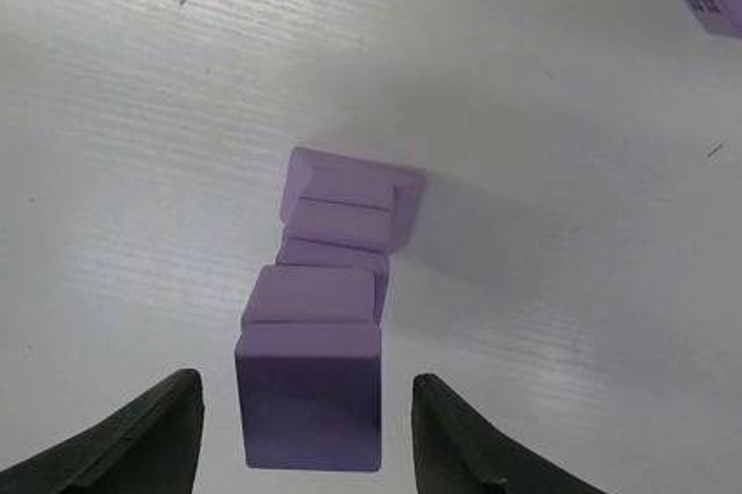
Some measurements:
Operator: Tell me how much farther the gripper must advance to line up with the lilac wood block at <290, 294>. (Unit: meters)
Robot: 0.023 m
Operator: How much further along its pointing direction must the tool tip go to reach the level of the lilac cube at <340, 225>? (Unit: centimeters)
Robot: 6.1 cm
